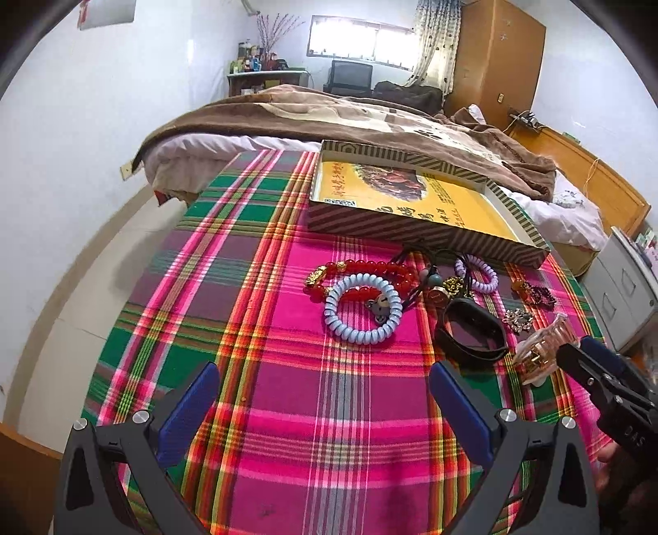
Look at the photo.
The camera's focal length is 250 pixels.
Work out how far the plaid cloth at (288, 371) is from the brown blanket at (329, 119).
approx. 94.2 centimetres
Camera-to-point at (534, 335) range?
approx. 14.0 centimetres
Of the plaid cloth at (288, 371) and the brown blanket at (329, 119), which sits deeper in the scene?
the brown blanket
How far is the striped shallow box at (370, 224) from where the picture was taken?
approx. 24.0 centimetres
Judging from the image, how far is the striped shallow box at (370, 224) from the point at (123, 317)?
approx. 24.1 centimetres
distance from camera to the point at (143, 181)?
approx. 112.9 centimetres
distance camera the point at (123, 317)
approx. 15.9 centimetres
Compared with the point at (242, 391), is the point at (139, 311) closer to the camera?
no
